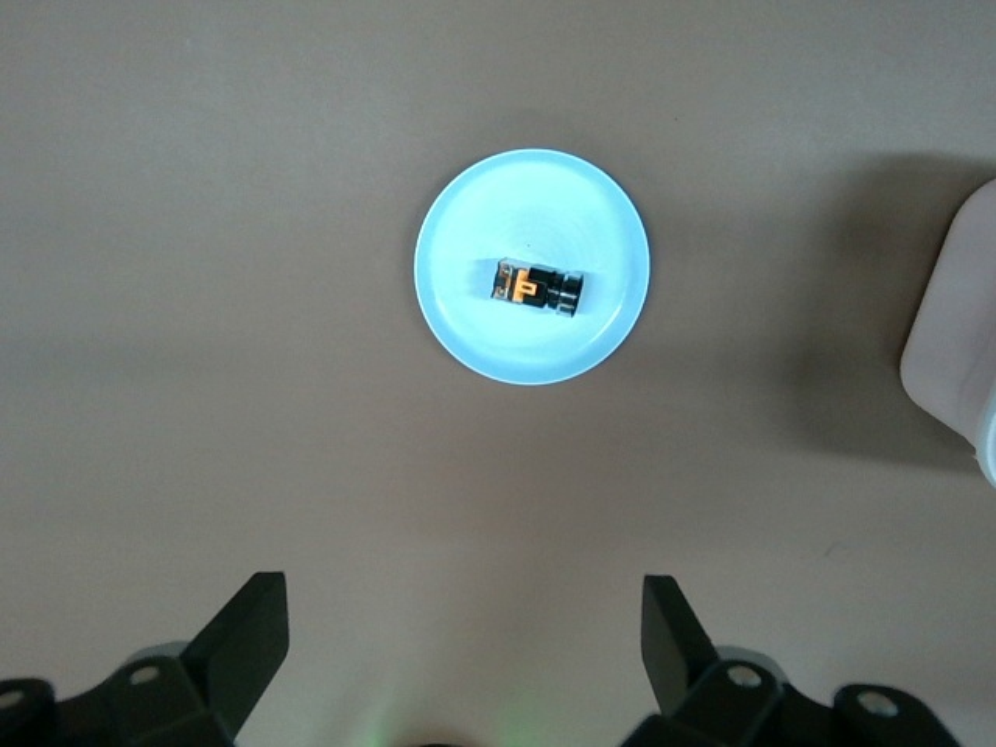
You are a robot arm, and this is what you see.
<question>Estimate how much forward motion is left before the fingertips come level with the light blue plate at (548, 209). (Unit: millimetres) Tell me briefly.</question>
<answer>Close to 326 mm.</answer>
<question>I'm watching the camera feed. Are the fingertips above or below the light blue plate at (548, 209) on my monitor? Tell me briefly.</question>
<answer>The fingertips appear below the light blue plate at (548, 209) in the image.</answer>
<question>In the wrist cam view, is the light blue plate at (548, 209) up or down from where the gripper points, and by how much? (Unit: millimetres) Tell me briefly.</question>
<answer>Looks like 169 mm up.</answer>
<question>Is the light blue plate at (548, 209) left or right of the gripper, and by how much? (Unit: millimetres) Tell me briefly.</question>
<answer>46 mm to the right, roughly.</answer>
